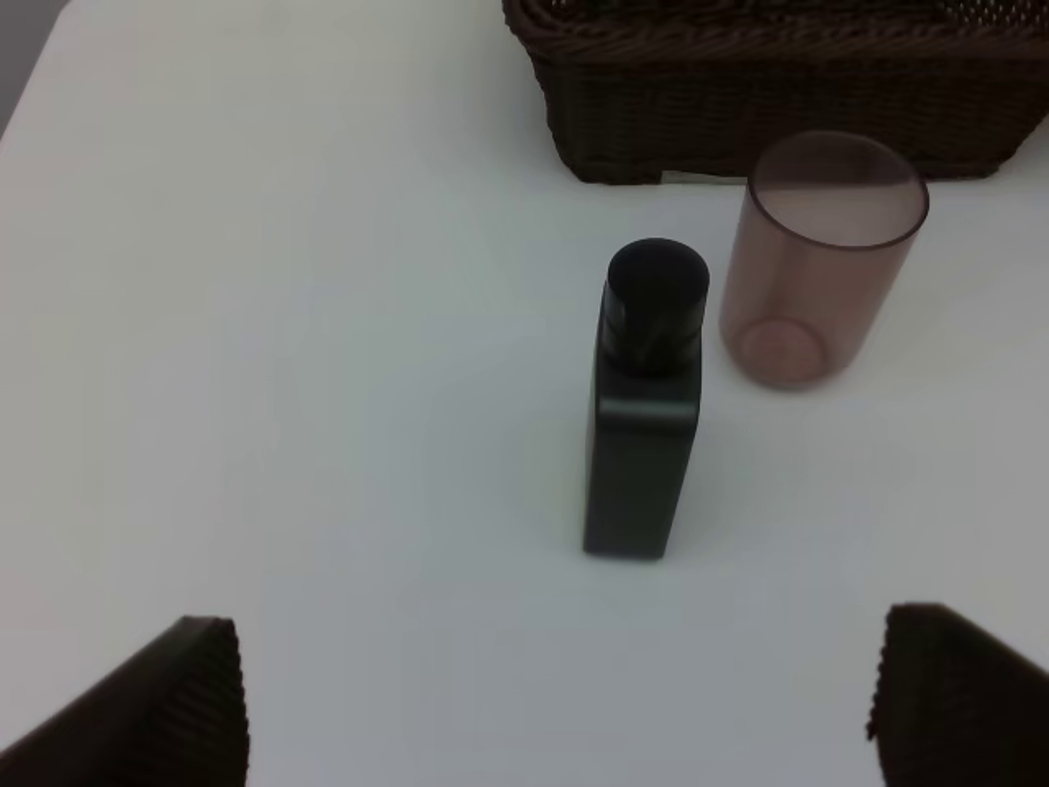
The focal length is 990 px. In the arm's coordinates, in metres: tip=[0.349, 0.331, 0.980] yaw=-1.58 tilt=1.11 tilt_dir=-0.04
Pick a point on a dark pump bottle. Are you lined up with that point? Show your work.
Dark pump bottle: pixel (649, 328)
Where the gripper would land if lowered vertically: below the image
Error right in the image ≈ 0.039 m
Error up in the image ≈ 0.151 m
Image right, in the arm's axes = (cos(yaw), sin(yaw)) = (cos(-1.58), sin(-1.58)) = (-0.009, -1.000)
Image up, in the arm's axes = (-sin(yaw), cos(yaw)) = (1.000, -0.009)
Move = error right × image right + error up × image up = 0.039 × (-0.009, -1.000) + 0.151 × (1.000, -0.009) = (0.151, -0.040) m
Goal = tip + move = (0.349, 0.331) + (0.151, -0.040) = (0.500, 0.291) m
Length of the move = √(0.151² + (-0.040)²) = 0.156 m
Lined up (within 0.02 m)? 0.156 ≥ 0.02, so no
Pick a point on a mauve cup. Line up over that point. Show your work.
Mauve cup: pixel (836, 209)
Where the gripper would land if lowered vertically: below the image
Error right in the image ≈ 0.129 m
Error up in the image ≈ 0.258 m
Image right, in the arm's axes = (cos(yaw), sin(yaw)) = (cos(-1.58), sin(-1.58)) = (-0.009, -1.000)
Image up, in the arm's axes = (-sin(yaw), cos(yaw)) = (1.000, -0.009)
Move = error right × image right + error up × image up = 0.129 × (-0.009, -1.000) + 0.258 × (1.000, -0.009) = (0.257, -0.131) m
Goal = tip + move = (0.349, 0.331) + (0.257, -0.131) = (0.606, 0.200) m
Length of the move = √(0.257² + (-0.131)²) = 0.288 m
Lined up before the move (within 0.02 m)? 0.288 ≥ 0.02, so no
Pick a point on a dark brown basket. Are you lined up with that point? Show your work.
Dark brown basket: pixel (658, 86)
Where the gripper would land if lowered vertically: below the image
Error right in the image ≈ 0.064 m
Error up in the image ≈ 0.337 m
Image right, in the arm's axes = (cos(yaw), sin(yaw)) = (cos(-1.58), sin(-1.58)) = (-0.009, -1.000)
Image up, in the arm's axes = (-sin(yaw), cos(yaw)) = (1.000, -0.009)
Move = error right × image right + error up × image up = 0.064 × (-0.009, -1.000) + 0.337 × (1.000, -0.009) = (0.336, -0.067) m
Goal = tip + move = (0.349, 0.331) + (0.336, -0.067) = (0.685, 0.264) m
Length of the move = √(0.336² + (-0.067)²) = 0.343 m
Lined up (within 0.02 m)? 0.343 ≥ 0.02, so no
